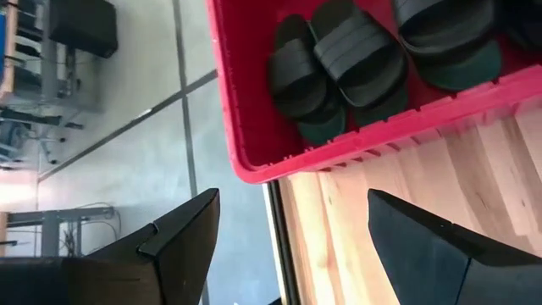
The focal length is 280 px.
Right now, the slides located at 340,58 is 13.5in from the gripper tips.
